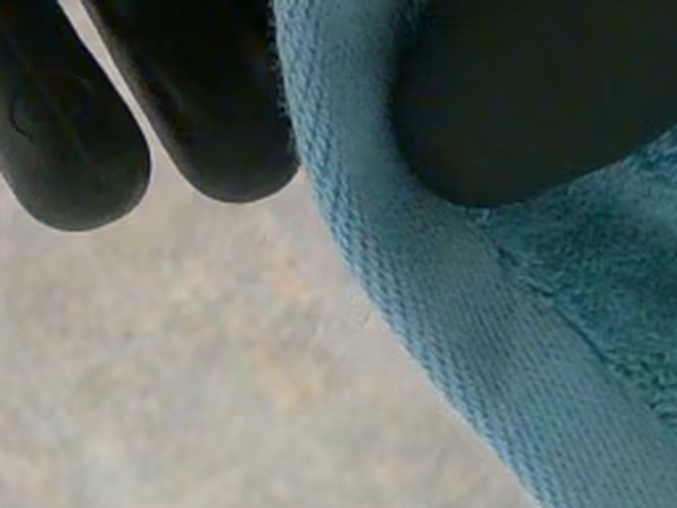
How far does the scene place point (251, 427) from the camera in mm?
605

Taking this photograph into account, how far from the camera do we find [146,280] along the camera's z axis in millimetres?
592

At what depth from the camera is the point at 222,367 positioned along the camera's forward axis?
0.600m

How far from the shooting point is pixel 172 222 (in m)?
0.589

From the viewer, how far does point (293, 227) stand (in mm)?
592

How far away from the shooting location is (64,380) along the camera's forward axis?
597 millimetres

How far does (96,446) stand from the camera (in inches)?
23.71

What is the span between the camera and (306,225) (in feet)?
1.946

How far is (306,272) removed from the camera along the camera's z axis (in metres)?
0.595
